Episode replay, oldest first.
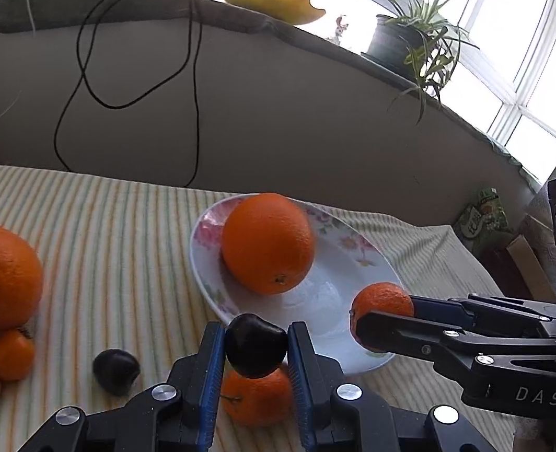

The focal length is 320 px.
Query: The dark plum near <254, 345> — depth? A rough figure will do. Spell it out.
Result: eleven centimetres
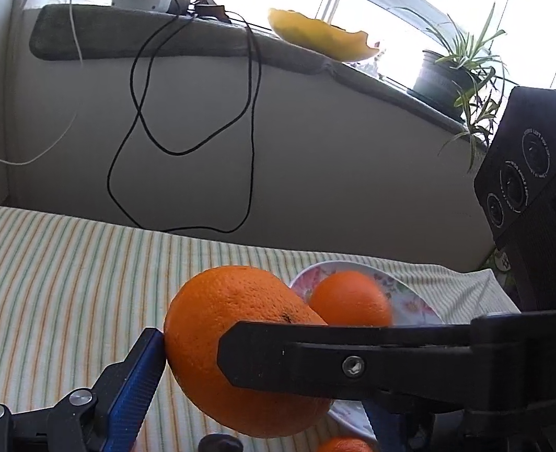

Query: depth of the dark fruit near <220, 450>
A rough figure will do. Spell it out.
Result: fourteen centimetres
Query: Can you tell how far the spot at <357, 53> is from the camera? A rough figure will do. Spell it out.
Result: forty-five centimetres
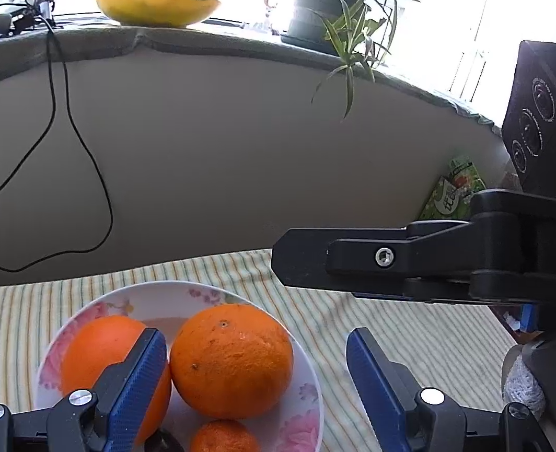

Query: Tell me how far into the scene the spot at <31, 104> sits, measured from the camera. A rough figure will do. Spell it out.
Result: twenty-nine centimetres
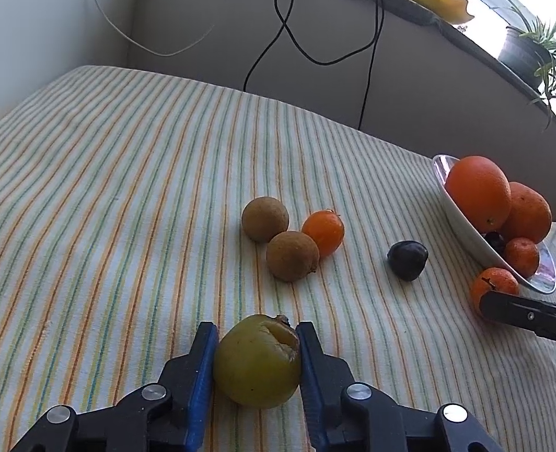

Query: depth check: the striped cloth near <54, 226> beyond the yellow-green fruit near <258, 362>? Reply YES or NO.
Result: YES
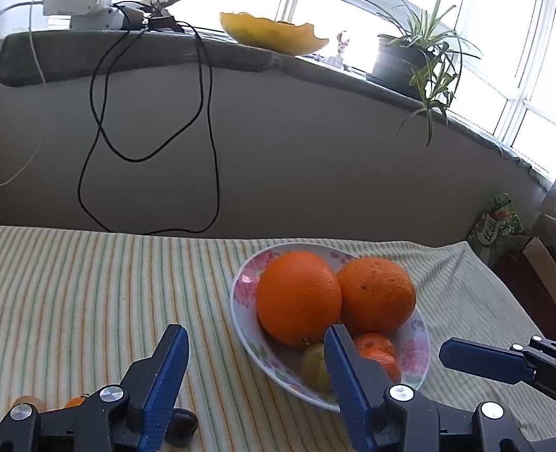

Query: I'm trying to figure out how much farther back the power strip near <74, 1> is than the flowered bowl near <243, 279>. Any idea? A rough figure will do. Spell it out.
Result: seven centimetres
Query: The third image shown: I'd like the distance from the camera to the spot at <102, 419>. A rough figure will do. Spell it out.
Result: six centimetres
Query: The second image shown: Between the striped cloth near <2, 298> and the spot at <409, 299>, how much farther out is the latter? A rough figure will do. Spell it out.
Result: thirteen centimetres
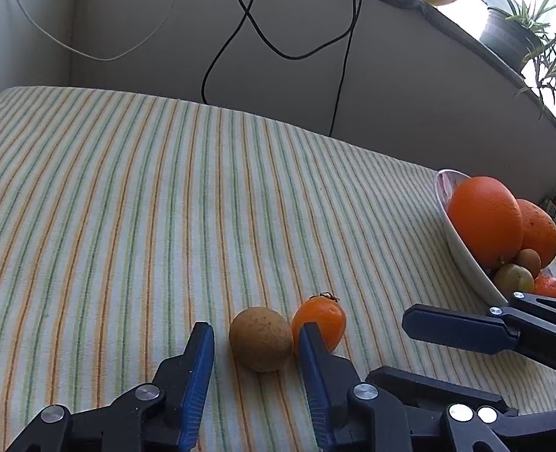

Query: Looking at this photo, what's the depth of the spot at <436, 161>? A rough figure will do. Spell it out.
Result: sixty centimetres
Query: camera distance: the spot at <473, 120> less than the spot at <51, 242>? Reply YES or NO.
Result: NO
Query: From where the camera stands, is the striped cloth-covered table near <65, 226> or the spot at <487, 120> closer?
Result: the striped cloth-covered table near <65, 226>
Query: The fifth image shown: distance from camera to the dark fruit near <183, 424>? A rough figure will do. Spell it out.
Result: fifteen centimetres
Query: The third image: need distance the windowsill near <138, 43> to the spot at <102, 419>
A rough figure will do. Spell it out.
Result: thirty-nine centimetres
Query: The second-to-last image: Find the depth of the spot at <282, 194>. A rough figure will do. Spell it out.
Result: fifty-nine centimetres
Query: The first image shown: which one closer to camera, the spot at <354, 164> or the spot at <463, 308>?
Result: the spot at <463, 308>
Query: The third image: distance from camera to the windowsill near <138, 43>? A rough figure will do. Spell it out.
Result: thirty-two centimetres
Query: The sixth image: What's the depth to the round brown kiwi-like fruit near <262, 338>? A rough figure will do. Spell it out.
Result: twelve centimetres
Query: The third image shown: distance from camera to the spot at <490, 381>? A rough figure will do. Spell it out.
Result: twenty-five centimetres
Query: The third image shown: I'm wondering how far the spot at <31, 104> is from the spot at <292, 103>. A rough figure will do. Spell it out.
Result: thirty-seven centimetres
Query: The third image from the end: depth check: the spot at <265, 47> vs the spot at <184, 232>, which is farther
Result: the spot at <265, 47>
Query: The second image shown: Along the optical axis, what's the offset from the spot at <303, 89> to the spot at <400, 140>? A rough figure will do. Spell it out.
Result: nine centimetres
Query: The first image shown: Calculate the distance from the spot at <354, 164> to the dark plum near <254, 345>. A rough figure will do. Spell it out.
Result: fifty-seven centimetres
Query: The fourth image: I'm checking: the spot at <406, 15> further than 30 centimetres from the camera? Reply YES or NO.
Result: YES
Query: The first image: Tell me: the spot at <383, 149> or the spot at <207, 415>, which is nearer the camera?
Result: the spot at <207, 415>
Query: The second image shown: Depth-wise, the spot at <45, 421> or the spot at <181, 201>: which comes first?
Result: the spot at <45, 421>
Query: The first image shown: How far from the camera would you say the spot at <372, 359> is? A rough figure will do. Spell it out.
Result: nineteen centimetres
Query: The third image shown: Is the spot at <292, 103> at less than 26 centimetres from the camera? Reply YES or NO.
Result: NO
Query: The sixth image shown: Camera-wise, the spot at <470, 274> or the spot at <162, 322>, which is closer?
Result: the spot at <162, 322>
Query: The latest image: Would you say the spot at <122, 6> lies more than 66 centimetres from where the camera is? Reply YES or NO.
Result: NO
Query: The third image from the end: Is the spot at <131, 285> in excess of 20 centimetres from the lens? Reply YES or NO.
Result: NO
